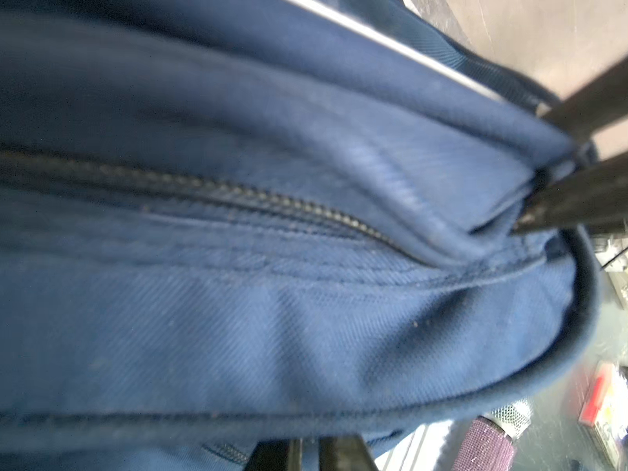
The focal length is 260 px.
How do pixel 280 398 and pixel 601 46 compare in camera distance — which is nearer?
pixel 280 398

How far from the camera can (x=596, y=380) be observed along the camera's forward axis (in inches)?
19.13

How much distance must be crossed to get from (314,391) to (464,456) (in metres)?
0.316

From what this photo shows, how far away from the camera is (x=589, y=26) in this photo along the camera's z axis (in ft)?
1.350

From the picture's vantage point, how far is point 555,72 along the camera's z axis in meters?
0.474

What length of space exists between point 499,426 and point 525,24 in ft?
1.900

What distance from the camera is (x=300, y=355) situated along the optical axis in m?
0.065

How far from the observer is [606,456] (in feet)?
1.456

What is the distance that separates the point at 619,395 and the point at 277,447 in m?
0.721

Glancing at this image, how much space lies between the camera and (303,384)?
65mm

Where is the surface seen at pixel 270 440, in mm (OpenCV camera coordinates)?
(-11, 46, 65)

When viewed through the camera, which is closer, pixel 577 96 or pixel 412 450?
pixel 577 96

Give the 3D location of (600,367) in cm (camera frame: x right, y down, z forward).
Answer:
(53.0, 22.9, 50.2)

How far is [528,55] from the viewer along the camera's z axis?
1.551 feet

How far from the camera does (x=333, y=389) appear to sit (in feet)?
0.219

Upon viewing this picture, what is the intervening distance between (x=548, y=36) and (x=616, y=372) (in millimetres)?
584

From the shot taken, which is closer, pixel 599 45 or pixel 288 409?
pixel 288 409
